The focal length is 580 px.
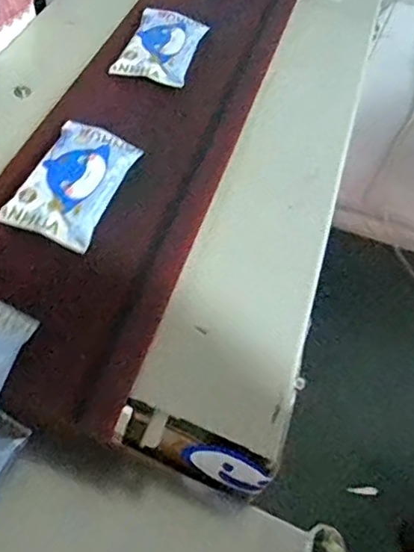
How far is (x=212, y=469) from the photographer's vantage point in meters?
0.504

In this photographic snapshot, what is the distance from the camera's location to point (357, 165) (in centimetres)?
157.9

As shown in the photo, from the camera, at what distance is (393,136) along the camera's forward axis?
1.494 meters

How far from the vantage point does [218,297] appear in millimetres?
523

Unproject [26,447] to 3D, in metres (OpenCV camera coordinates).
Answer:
(-0.154, 0.143, 0.504)

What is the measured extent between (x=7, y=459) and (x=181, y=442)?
5.62 inches

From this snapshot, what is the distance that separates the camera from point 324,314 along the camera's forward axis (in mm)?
1527

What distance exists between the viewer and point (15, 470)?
0.499m

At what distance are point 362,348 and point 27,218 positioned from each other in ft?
3.840

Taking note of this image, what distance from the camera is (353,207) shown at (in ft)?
5.452

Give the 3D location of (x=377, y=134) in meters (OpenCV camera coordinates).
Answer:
(0.426, -0.362, 1.498)

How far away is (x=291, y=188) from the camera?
599 millimetres

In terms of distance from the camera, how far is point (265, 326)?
51.5 cm

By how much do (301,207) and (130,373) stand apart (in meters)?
0.236

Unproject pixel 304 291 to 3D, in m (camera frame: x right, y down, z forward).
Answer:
(0.083, 0.011, 0.533)
